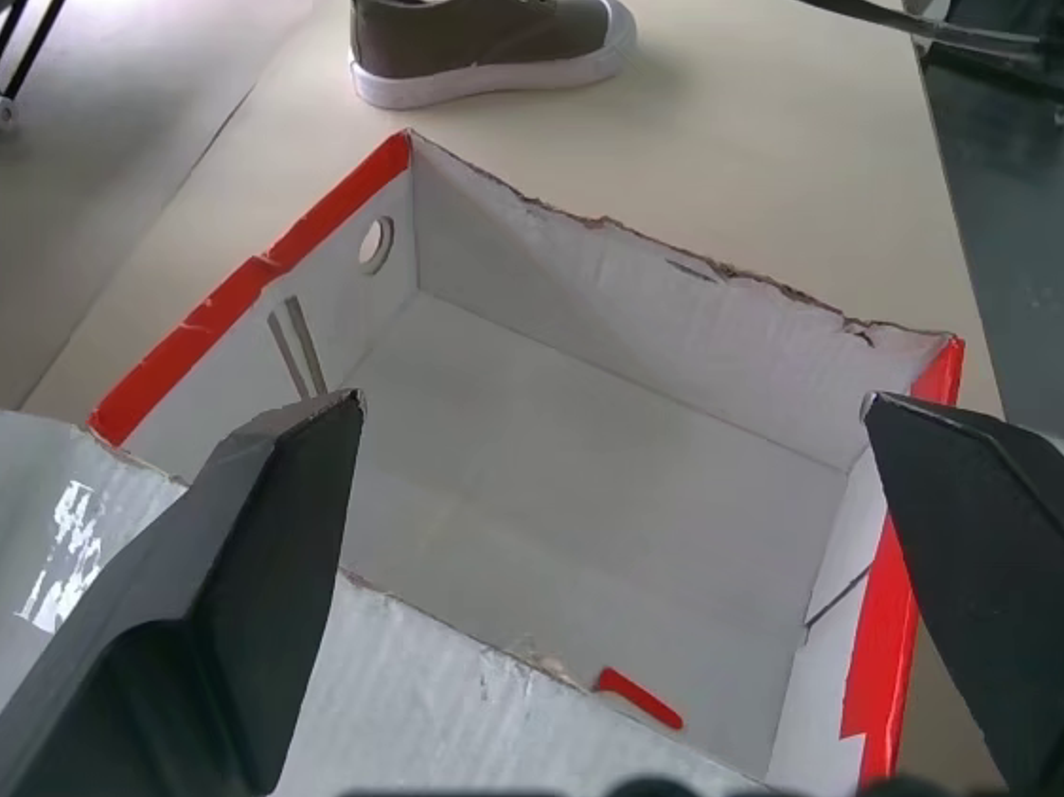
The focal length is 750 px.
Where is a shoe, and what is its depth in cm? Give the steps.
Position in the image: (506, 36)
Edge pixels: (353, 43), (635, 31)
Apparent span = √((635 − 353)² + (43 − 31)²) = 282 px
Real span ≈ 15.3 cm
Depth = focal length × real span ÷ apparent span = 750 × 15.3 ÷ 282 = 40.7 cm
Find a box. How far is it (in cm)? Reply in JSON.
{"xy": [589, 544], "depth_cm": 24.7}
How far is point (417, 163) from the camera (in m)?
0.254
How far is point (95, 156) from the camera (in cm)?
33.5
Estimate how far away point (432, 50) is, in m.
0.370
